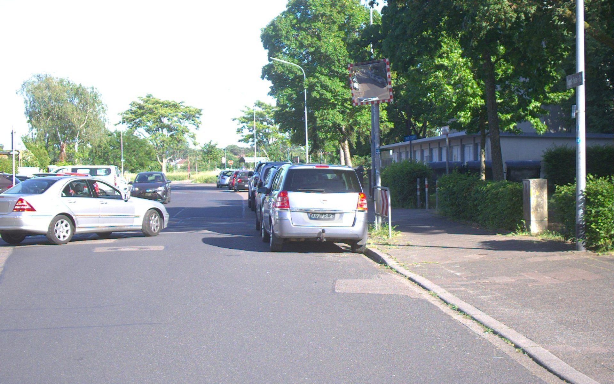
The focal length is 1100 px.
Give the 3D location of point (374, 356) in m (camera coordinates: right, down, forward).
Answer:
(0.52, 1.25, 8.18)

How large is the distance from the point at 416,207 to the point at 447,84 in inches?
274

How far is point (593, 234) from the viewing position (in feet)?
54.7

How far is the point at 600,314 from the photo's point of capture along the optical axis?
10.2 metres

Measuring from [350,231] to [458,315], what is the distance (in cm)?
919

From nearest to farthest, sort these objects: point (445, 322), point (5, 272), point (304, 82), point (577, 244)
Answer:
point (445, 322)
point (5, 272)
point (577, 244)
point (304, 82)

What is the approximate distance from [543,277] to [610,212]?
3.65 meters

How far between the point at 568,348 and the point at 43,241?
45.1 feet

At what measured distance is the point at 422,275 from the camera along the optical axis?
1450 centimetres

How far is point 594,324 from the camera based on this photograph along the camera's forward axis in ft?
32.3

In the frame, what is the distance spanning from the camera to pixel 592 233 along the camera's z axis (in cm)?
1662

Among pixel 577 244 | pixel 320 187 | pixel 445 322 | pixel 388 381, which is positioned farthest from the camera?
pixel 320 187

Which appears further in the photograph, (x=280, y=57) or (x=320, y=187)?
(x=280, y=57)

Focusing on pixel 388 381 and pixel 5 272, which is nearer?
pixel 388 381

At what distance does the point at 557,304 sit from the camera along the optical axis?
11.0 meters

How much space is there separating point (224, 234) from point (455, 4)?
8006 mm

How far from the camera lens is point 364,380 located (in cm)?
726

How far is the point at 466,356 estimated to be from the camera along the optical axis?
26.8 ft

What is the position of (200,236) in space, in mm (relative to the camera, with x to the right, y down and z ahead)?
(-2014, 924, 21021)

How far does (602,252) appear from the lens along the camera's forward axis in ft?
50.7

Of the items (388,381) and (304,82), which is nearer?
(388,381)

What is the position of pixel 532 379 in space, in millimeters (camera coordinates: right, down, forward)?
(1529, 1277, 7359)

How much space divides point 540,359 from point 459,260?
300 inches
